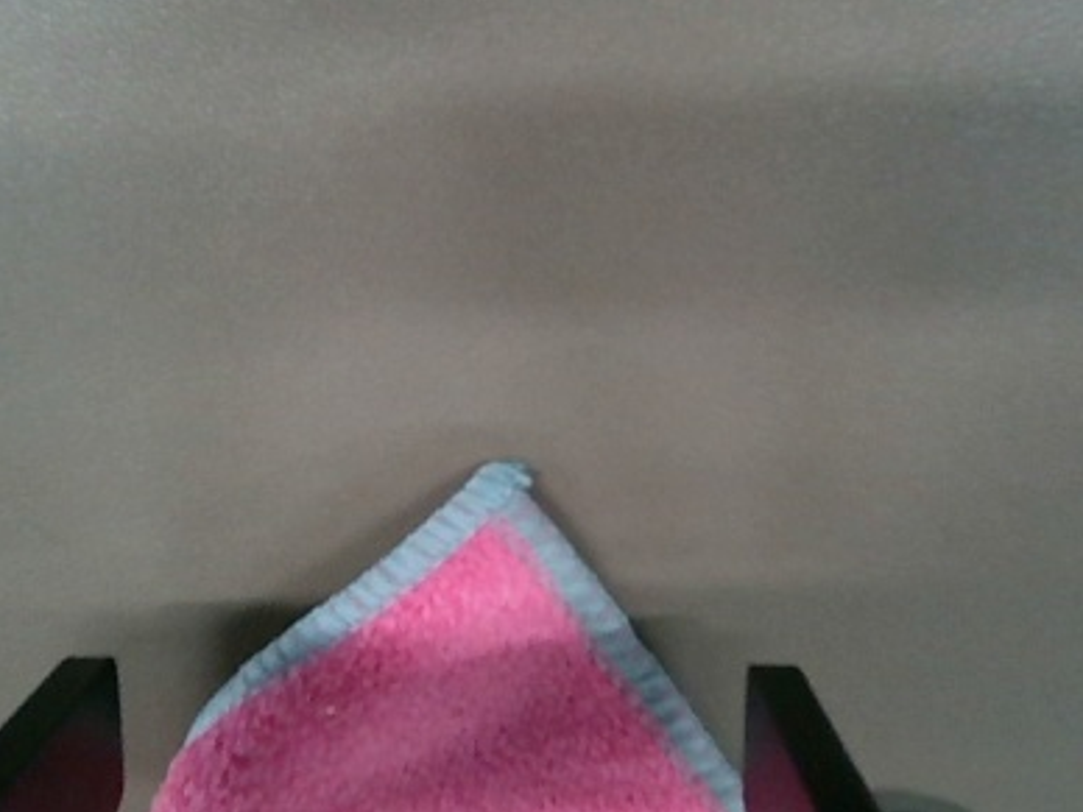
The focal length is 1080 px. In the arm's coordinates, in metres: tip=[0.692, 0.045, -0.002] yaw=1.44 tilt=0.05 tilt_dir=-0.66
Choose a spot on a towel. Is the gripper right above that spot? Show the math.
Towel: at (456, 768)
Going straight down, the gripper lands at: (444, 690)
Offset right in the picture: about 0.003 m
Offset up in the picture: about -0.012 m
Picture right, in the arm's axes = (cos(yaw), sin(yaw)) = (cos(1.44), sin(1.44)) = (0.130, 0.991)
Picture up, in the arm's axes = (-sin(yaw), cos(yaw)) = (-0.991, 0.130)
Move = offset right * picture right + offset up * picture up = 0.003 * (0.130, 0.991) + (-0.012) * (-0.991, 0.130) = (0.012, 0.001) m
Goal = tip + move = (0.692, 0.045) + (0.012, 0.001) = (0.704, 0.046) m
Length of the move = sqrt(0.012^2 + 0.001^2) = 0.012 m
Lined up (within 0.02 m)? 0.012 < 0.02, so yes
